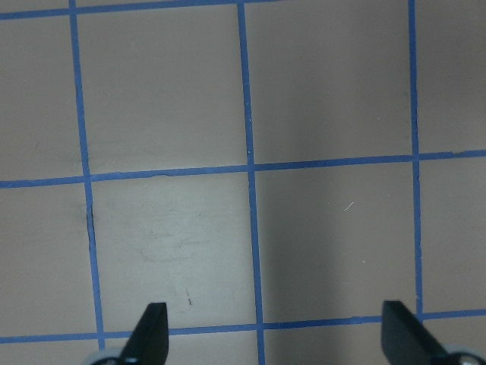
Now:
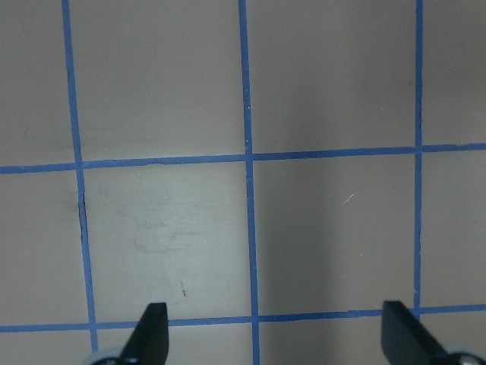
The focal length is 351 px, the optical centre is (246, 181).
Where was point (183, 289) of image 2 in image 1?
[189, 298]
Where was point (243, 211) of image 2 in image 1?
[246, 220]
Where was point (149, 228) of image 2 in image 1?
[155, 238]
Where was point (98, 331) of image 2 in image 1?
[106, 340]
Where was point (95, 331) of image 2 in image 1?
[103, 341]
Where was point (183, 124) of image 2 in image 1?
[187, 137]
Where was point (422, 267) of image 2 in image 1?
[423, 272]
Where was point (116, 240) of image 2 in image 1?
[123, 251]
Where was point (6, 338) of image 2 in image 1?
[16, 349]
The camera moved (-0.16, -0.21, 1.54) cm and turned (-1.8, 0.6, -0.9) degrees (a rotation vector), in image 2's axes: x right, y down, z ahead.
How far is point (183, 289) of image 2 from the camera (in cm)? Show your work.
Match in image 1: (189, 298)
Lens distortion: small
Corrected for the turn = (189, 298) rotated by (1.8, -0.6, 0.9) degrees = (184, 285)
Disparity in y = 285 - 289 = -4 px, too small to triangulate
Estimated depth ≈ 51.8 cm
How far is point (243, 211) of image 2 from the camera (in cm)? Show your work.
Match in image 1: (246, 220)
Lens distortion: small
Corrected for the turn = (246, 220) rotated by (1.8, -0.6, 0.9) degrees = (242, 209)
Disparity in y = 209 - 211 = -2 px, too small to triangulate
Estimated depth ≈ 50.8 cm
